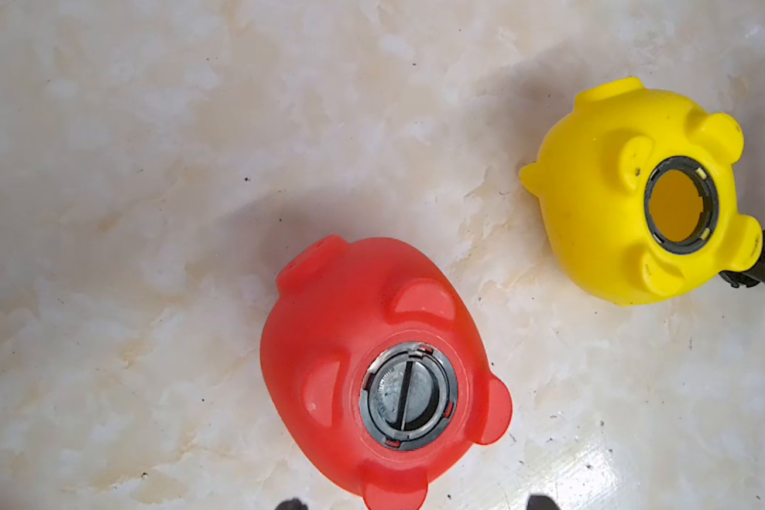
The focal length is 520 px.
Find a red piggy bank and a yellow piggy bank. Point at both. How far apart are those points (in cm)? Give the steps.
Red piggy bank: at (385, 389), depth ≈ 22.6 cm
Yellow piggy bank: at (629, 180), depth ≈ 24.7 cm
Gap across the image ≈ 14.4 cm
Depth gap = 24.7 − 22.6 = 2.1 cm
Total distance = √(gap across the image² + depth gap²) = √(14.4² + 2.1²) = 14.6 cm
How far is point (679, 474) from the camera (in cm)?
33.3
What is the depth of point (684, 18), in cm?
39.7
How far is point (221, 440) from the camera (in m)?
0.298
